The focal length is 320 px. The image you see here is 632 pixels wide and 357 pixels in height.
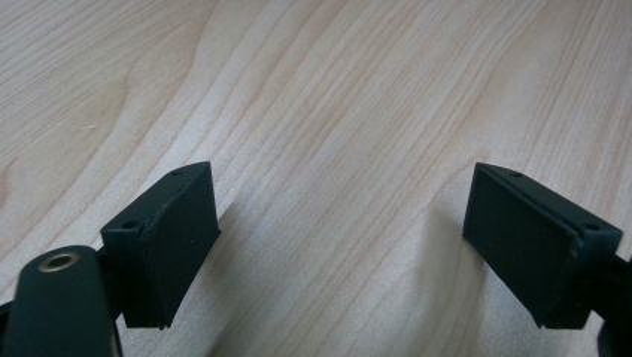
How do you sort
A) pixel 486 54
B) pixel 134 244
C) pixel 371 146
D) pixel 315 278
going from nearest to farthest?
1. pixel 134 244
2. pixel 315 278
3. pixel 371 146
4. pixel 486 54

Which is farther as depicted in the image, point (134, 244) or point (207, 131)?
point (207, 131)

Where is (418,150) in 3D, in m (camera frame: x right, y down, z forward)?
(0.037, -0.010, 0.116)

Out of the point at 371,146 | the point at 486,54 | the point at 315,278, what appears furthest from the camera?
the point at 486,54

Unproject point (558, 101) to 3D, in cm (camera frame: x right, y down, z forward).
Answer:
(9.6, -3.0, 12.7)

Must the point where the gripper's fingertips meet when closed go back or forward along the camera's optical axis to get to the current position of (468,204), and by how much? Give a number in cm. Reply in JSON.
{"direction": "back", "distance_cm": 2.0}

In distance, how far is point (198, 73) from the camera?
5.19 inches

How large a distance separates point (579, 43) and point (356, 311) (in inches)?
5.93

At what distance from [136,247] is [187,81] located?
8.9cm

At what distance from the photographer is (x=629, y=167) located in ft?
0.375

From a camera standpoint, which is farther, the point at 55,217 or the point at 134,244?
the point at 55,217

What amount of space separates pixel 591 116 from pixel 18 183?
210 mm

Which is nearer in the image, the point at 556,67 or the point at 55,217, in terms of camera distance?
the point at 55,217

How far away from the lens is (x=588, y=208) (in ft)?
0.352

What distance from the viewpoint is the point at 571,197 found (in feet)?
0.357

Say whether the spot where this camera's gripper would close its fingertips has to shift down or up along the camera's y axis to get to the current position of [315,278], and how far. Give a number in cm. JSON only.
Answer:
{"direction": "down", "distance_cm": 2.8}

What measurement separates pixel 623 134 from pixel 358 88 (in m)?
0.101

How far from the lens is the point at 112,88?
0.421ft

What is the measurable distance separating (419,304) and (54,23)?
18.9 centimetres

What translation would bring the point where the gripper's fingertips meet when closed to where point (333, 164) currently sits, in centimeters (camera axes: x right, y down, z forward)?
(-0.4, -0.7, 0.2)

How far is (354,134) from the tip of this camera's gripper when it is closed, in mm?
20

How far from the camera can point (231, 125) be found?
121 millimetres

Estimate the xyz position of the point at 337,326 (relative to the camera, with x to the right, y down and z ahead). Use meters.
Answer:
(0.006, 0.042, 0.091)

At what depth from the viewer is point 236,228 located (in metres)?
0.103

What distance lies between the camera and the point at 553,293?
0.063 metres

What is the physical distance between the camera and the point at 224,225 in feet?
0.341

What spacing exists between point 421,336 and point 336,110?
0.266ft
